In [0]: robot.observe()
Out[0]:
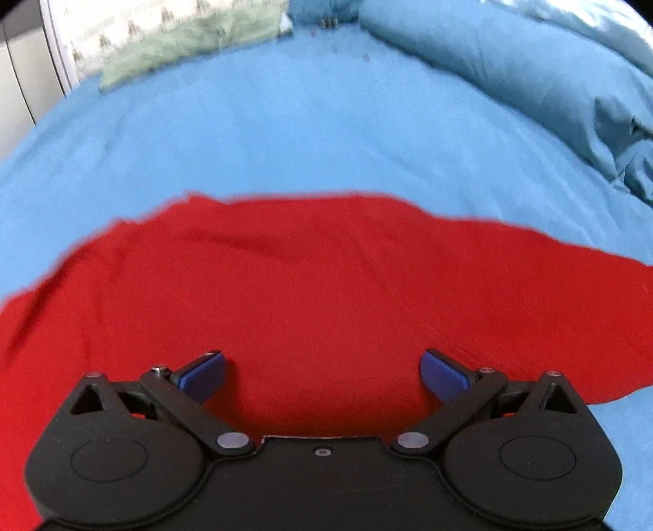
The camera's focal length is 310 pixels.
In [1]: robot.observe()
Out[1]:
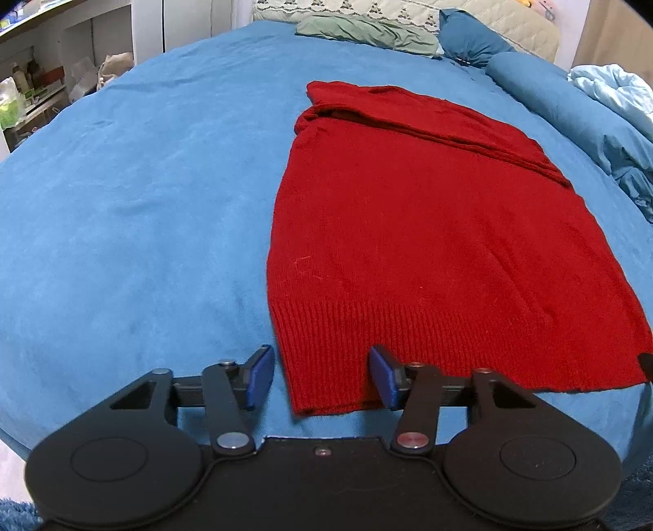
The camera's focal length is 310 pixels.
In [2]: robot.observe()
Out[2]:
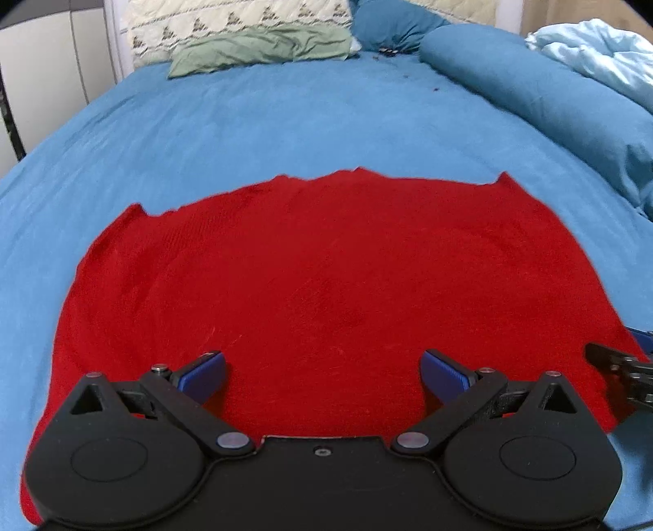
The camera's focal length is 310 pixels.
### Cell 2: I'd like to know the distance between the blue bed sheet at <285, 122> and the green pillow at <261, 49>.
roughly 628 millimetres

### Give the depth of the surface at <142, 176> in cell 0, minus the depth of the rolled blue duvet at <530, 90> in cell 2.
-123 millimetres

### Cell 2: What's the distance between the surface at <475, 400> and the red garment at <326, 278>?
roughly 126 millimetres

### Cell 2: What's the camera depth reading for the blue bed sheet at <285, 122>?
roughly 380 millimetres

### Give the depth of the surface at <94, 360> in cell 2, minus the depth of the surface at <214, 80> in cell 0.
-323 millimetres

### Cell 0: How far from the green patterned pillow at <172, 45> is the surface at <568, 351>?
roughly 1064 millimetres

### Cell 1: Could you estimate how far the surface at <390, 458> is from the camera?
roughly 56 millimetres

